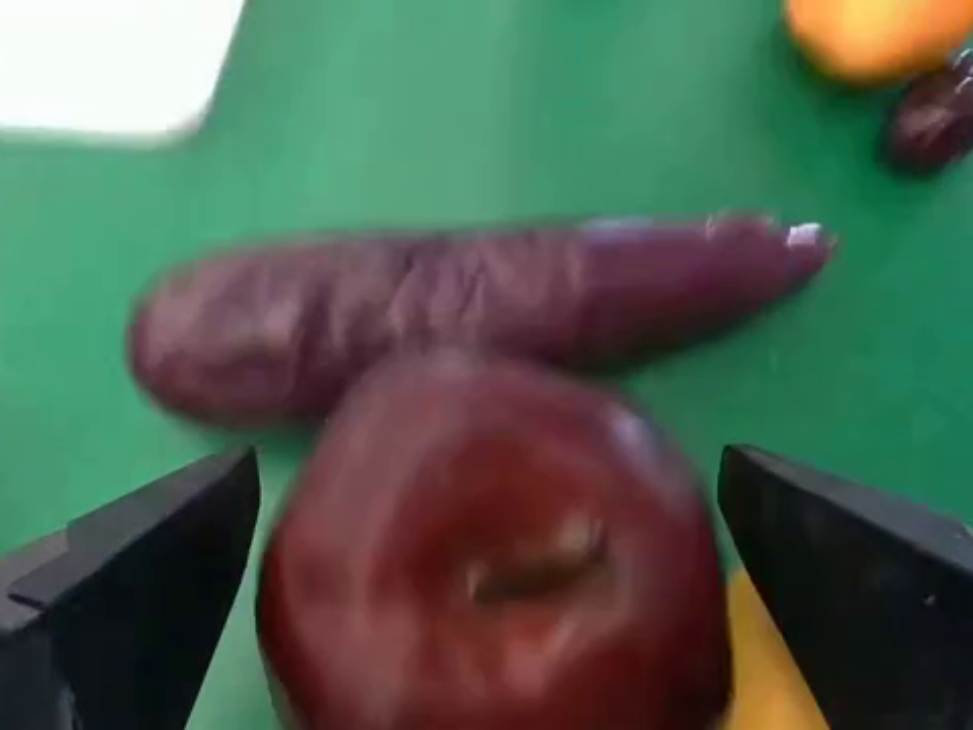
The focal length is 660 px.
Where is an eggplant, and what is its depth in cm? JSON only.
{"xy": [467, 307], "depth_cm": 12.9}
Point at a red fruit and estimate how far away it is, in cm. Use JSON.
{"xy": [491, 546], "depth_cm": 7.9}
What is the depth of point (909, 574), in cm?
7.0
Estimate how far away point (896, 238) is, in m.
0.172
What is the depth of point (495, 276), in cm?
13.2
